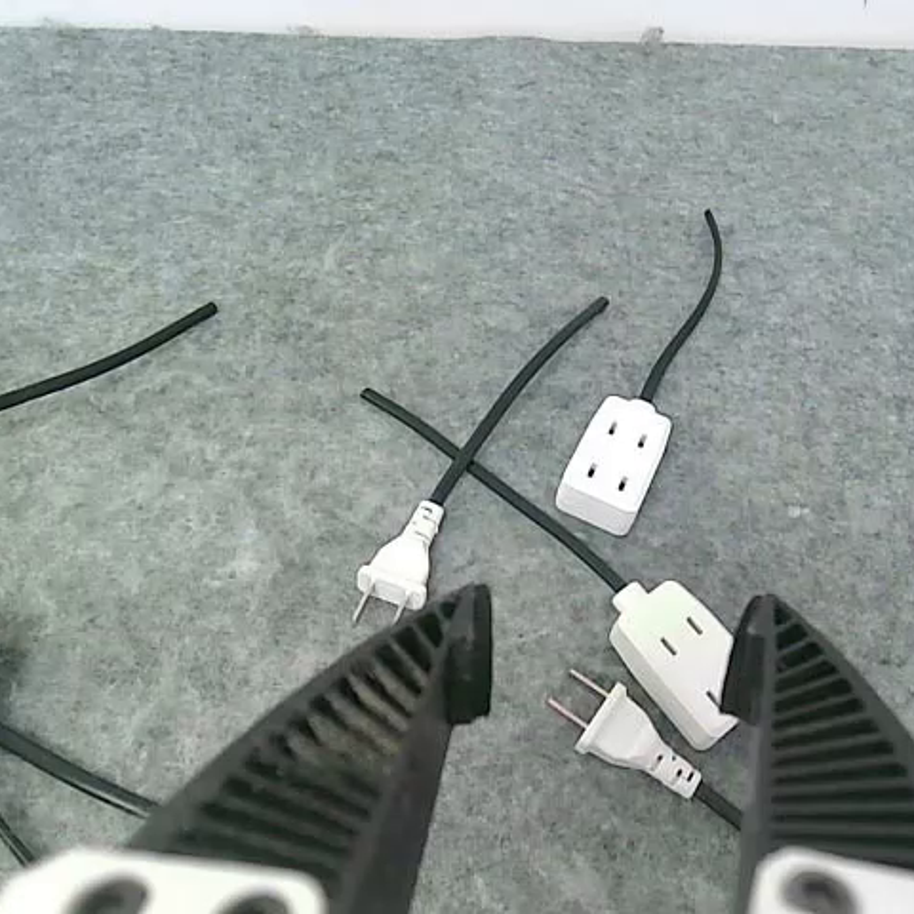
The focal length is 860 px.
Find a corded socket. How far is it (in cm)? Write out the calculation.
Pixel: (615, 463)
Endpoints: (587, 521), (644, 401)
Size in the image = sqrt((644 - 587)^2 + (521 - 401)^2) = 133 px
Real size: about 5.2 cm
Distance from the camera = focal length * real size / size in the image = 860 * 5.2 / 133 = 33.6 cm
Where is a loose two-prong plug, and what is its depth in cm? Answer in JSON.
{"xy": [604, 720], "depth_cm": 26.8}
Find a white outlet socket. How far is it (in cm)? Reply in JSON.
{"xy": [673, 659], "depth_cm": 27.4}
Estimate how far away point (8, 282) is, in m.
0.347
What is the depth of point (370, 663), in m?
0.106
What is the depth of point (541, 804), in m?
0.266
